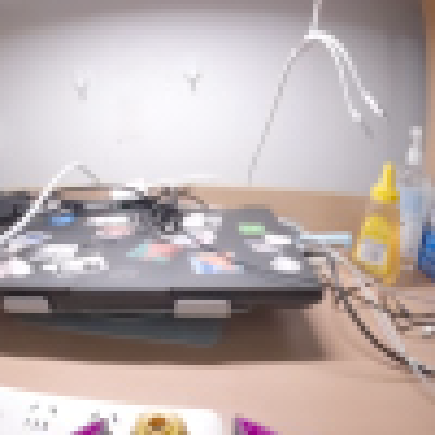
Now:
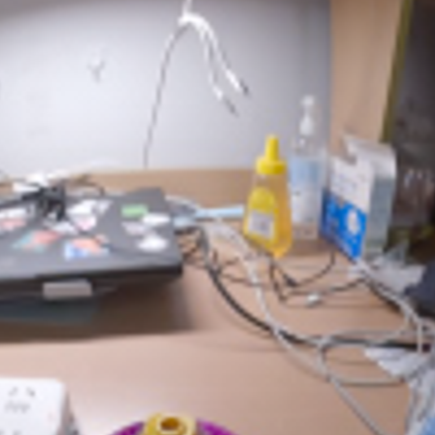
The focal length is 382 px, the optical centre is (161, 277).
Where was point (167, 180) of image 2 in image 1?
[270, 200]
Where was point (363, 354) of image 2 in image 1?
out of view
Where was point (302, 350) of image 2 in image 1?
[430, 380]
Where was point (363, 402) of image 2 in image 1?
out of view
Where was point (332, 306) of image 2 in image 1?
out of view
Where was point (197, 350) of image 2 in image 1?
[334, 379]
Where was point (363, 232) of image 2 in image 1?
out of view
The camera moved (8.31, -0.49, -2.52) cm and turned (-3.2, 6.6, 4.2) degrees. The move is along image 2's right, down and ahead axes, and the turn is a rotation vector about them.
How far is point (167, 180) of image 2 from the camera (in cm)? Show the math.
Match in image 1: (270, 200)
Lens distortion: too large to triangulate
Estimated depth: about 59.0 cm
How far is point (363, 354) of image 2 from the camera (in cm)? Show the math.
Match in image 1: out of view, so can't triangulate
Estimated depth: about 30.8 cm
